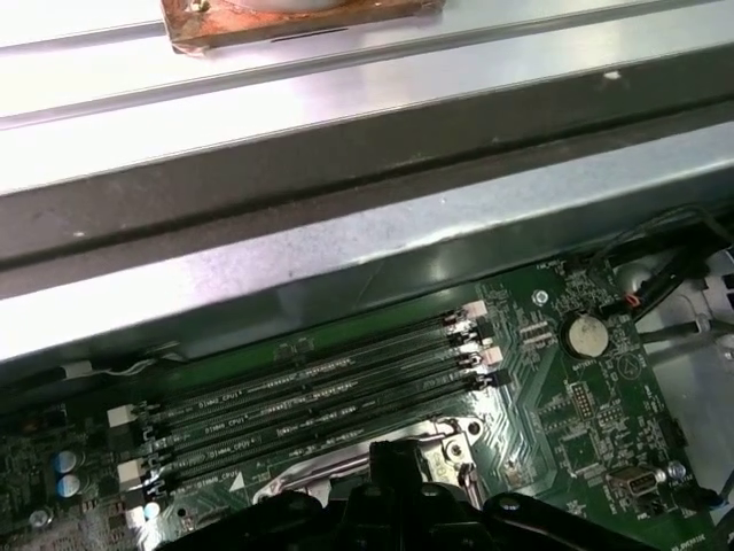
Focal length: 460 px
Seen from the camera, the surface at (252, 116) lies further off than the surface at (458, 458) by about 2 inches.
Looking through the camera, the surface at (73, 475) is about 7 inches away.
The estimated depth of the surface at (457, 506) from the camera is 4 inches.
